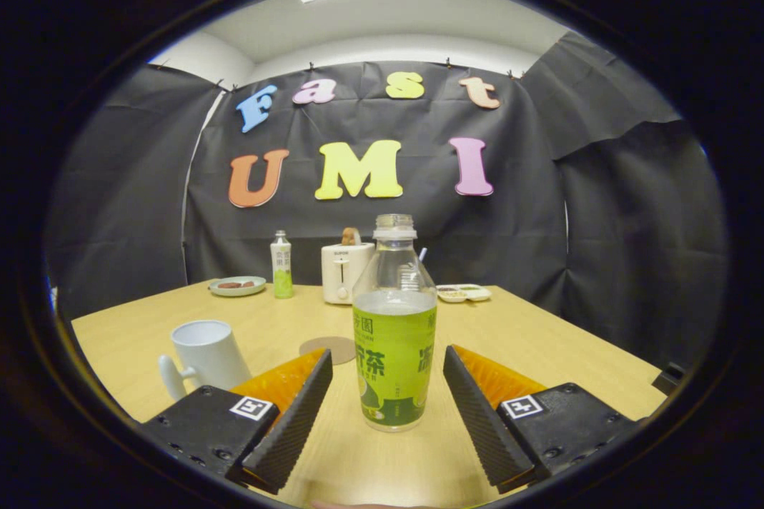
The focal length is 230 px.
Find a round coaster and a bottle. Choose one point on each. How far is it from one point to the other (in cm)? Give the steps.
Round coaster: at (341, 344), depth ~ 34.8 cm
Bottle: at (394, 292), depth ~ 13.7 cm
Offset across the image ~ 16.1 cm
Depth offset = 34.8 - 13.7 = 21.1 cm
Distance = sqrt(offset across the image**2 + depth offset**2) = sqrt(16.1**2 + 21.1**2) = 26.5 cm
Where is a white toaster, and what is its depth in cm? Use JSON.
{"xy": [344, 258], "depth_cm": 53.9}
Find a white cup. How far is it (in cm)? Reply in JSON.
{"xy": [214, 363], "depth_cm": 14.0}
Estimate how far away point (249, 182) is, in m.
0.824
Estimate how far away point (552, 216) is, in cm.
78.8
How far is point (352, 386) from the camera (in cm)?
23.2
